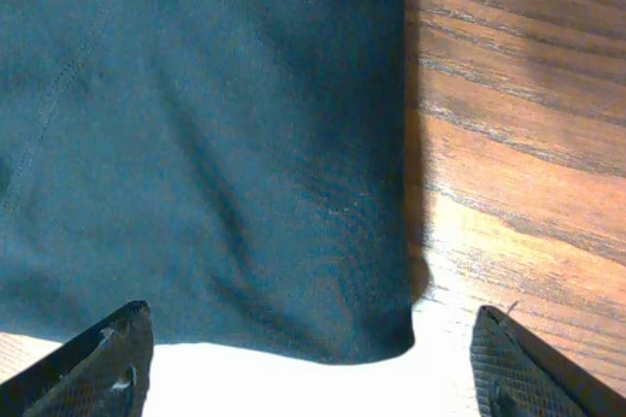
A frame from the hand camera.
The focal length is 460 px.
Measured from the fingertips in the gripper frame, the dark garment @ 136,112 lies 7 cm to the left, 2 cm up and 10 cm forward.
